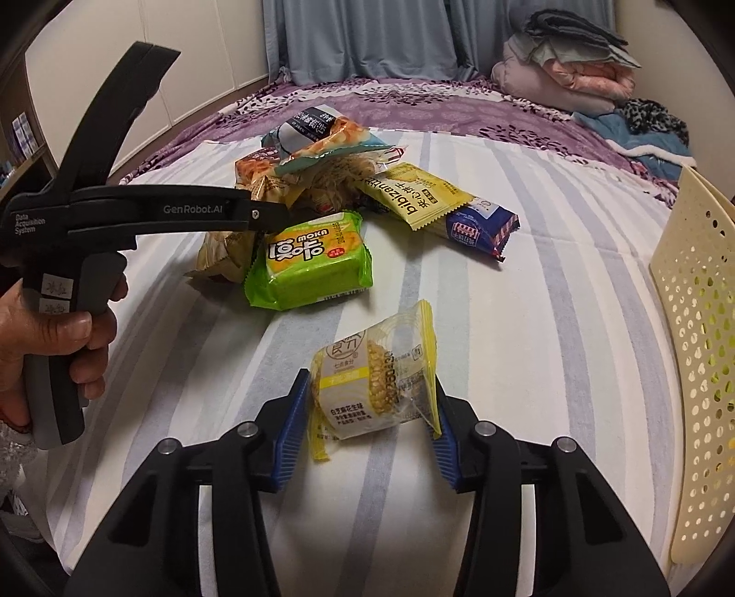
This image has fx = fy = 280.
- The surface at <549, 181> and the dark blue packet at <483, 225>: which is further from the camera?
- The surface at <549, 181>.
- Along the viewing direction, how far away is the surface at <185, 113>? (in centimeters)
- 69.6 centimeters.
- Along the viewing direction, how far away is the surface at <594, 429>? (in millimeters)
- 98 millimeters.
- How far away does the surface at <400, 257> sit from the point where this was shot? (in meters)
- 0.185 meters.
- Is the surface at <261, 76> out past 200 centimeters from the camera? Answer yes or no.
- No.
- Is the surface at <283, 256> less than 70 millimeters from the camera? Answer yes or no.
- No.
